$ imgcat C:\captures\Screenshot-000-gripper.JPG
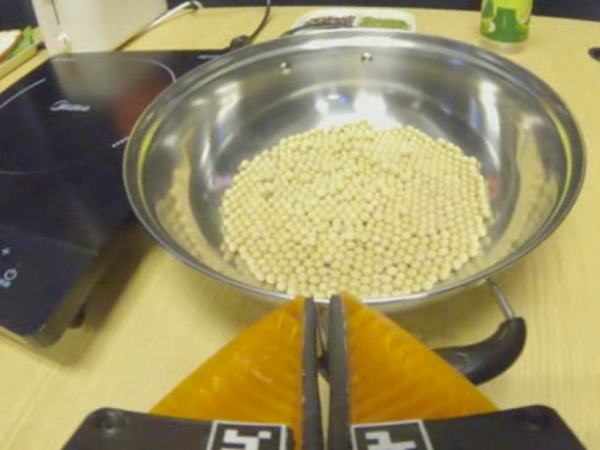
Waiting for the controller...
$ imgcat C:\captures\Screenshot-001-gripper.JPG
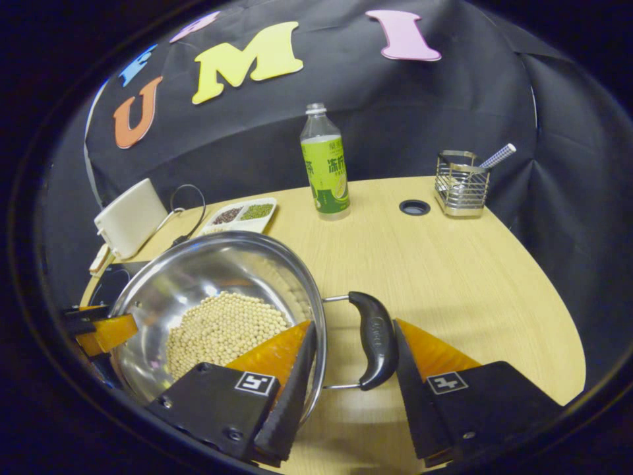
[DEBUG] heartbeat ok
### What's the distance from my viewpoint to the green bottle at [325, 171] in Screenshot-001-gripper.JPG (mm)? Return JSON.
{"result_mm": 303}

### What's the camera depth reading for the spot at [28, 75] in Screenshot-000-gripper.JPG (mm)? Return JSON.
{"result_mm": 416}

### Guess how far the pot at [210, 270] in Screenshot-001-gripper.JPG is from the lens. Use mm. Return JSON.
{"result_mm": 255}

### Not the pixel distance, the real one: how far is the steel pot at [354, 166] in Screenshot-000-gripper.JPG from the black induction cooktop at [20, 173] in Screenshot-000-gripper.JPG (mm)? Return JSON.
{"result_mm": 244}

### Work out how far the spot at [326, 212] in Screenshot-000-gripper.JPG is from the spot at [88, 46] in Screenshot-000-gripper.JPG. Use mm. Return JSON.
{"result_mm": 464}

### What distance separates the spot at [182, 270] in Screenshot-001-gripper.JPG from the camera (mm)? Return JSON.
{"result_mm": 247}

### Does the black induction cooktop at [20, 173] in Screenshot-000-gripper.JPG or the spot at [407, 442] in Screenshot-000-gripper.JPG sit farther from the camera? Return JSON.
{"result": "black induction cooktop at [20, 173] in Screenshot-000-gripper.JPG"}

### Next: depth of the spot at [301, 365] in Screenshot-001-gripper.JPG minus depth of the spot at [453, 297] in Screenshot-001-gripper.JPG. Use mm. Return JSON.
{"result_mm": -95}

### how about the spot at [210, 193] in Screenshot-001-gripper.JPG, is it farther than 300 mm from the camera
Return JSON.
{"result": true}

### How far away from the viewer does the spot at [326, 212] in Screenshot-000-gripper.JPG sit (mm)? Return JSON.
{"result_mm": 282}

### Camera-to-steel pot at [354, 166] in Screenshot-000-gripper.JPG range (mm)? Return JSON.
{"result_mm": 307}

